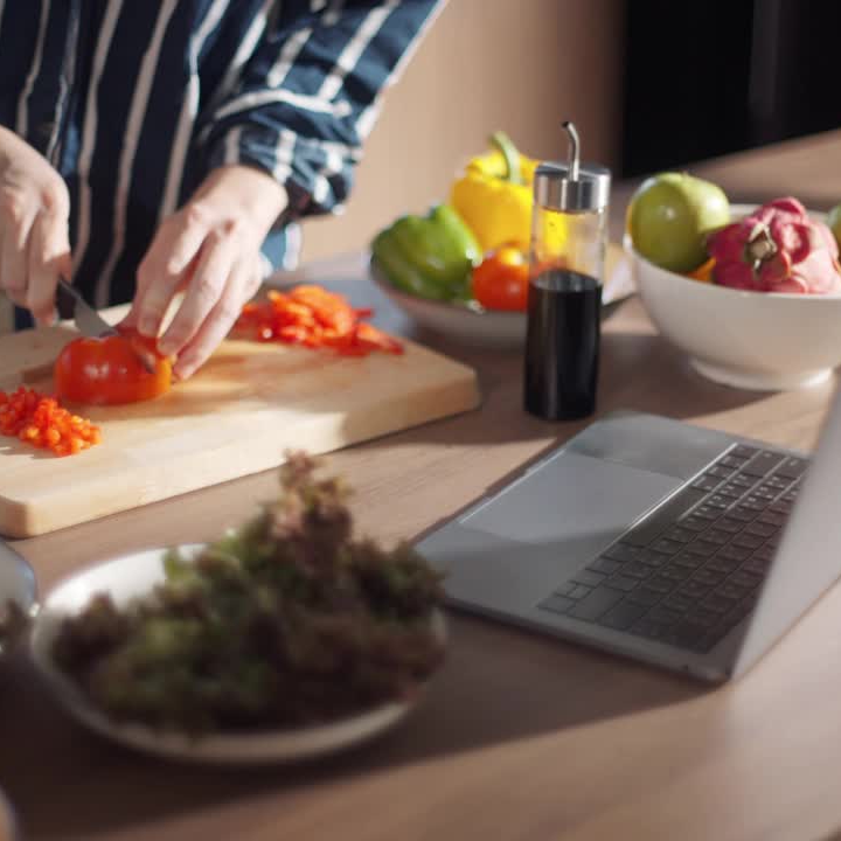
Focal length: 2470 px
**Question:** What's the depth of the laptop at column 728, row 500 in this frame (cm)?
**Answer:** 151.3 cm.

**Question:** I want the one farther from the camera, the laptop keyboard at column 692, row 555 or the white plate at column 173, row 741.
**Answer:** The laptop keyboard.

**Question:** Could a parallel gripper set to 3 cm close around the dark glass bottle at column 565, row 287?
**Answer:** No.

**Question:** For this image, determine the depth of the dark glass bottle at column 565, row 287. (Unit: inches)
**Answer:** 63.3 in.

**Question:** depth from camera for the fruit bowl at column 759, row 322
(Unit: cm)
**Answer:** 164.1 cm.

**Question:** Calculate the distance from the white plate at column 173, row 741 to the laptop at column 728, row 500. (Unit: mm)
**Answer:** 453 mm.

